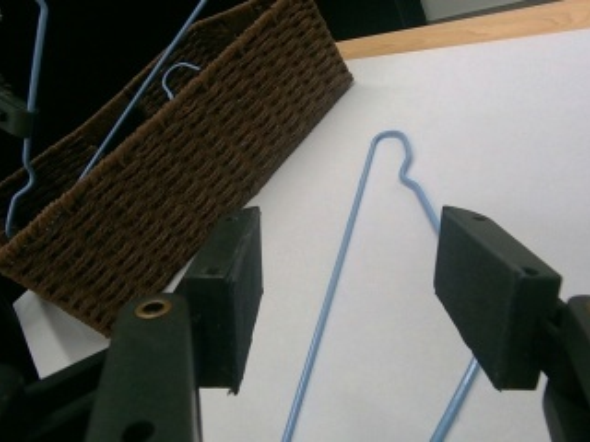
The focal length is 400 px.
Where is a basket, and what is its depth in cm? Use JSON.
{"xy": [113, 227], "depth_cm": 33.2}
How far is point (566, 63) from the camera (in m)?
0.313
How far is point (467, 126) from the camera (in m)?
0.320
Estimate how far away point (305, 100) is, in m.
0.424
